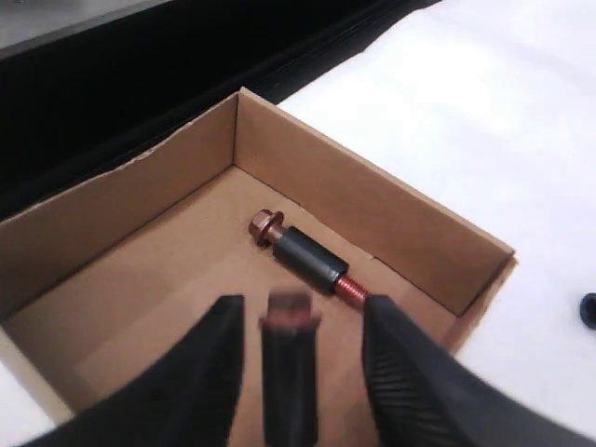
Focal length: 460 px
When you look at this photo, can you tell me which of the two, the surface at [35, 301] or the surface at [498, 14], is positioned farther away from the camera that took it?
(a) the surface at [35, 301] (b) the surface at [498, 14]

(b)

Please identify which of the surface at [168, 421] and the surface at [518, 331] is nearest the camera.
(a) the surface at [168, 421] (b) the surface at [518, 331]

(a)

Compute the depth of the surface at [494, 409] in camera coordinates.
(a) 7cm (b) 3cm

(a)

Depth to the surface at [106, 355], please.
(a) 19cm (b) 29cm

(a)

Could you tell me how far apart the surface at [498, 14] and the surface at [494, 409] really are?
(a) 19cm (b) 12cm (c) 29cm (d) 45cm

(d)

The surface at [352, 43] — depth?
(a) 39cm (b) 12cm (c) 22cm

(a)

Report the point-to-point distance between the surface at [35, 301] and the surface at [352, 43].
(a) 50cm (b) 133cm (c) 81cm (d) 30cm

(d)

